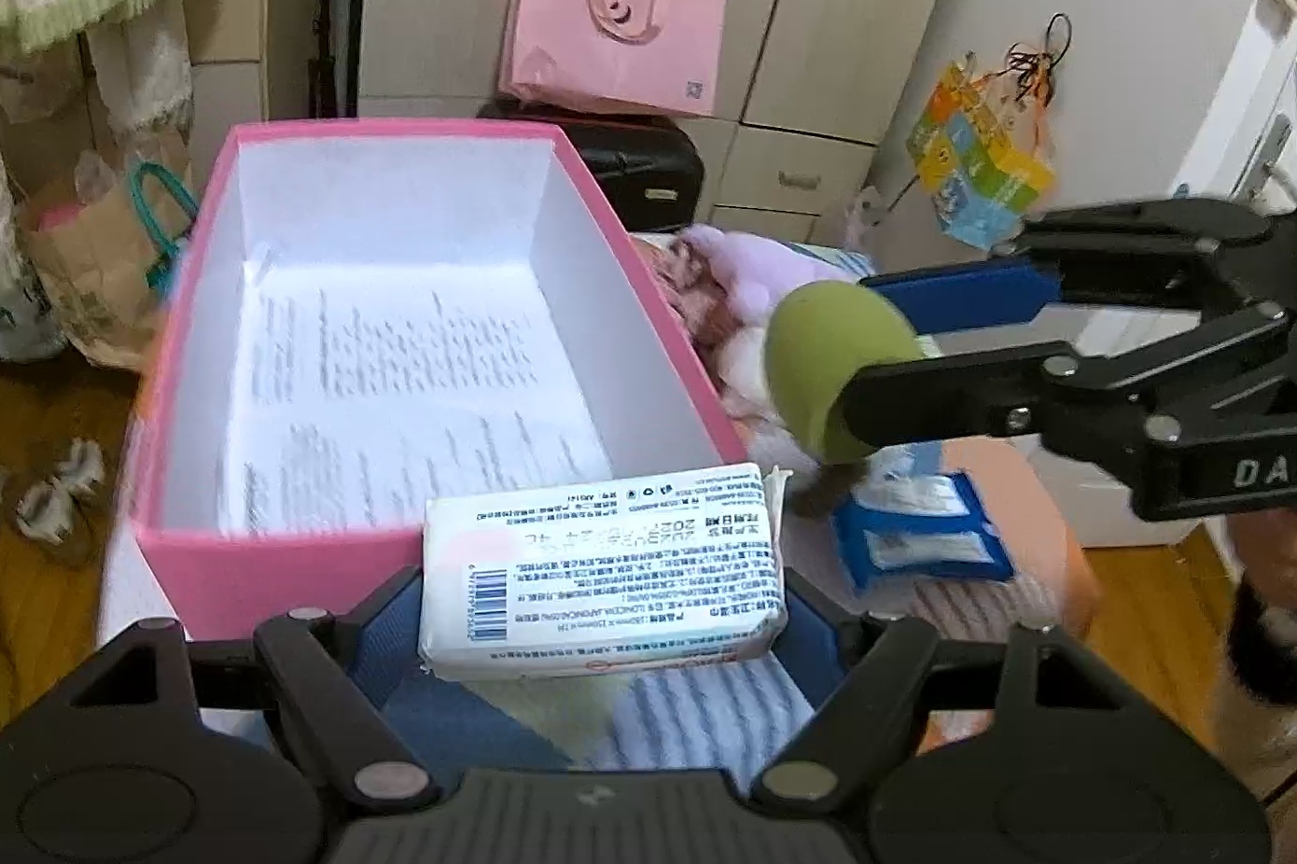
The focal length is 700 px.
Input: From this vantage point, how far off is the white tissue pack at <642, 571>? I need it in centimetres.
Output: approximately 13 cm
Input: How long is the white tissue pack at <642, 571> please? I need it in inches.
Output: approximately 3 in
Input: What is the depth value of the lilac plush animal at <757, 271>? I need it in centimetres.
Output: approximately 39 cm
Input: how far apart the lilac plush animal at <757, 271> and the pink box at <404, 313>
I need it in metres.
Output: approximately 0.21 m
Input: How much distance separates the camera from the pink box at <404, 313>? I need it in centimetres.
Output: approximately 42 cm
